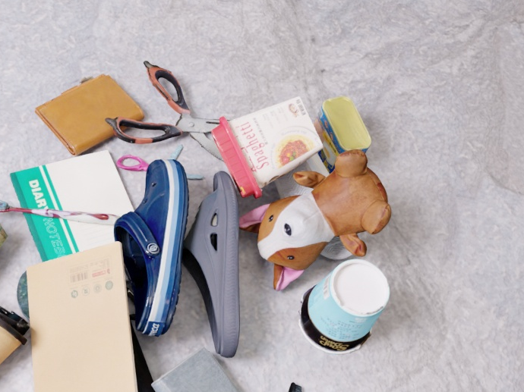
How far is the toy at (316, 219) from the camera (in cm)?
93.7
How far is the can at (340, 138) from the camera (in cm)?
106.4
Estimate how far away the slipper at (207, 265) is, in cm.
94.2
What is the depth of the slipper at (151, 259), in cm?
92.1
